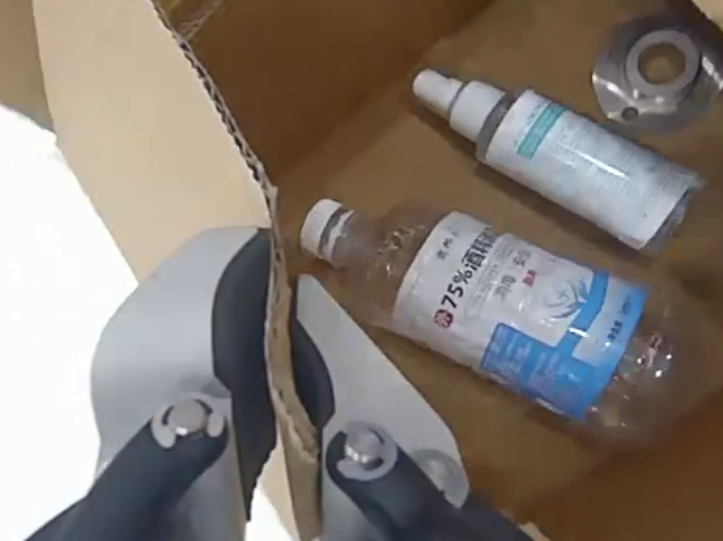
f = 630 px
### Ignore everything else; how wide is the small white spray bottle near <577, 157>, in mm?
Around 37 mm across.

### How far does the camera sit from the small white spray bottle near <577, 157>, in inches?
It's 10.3 in away.

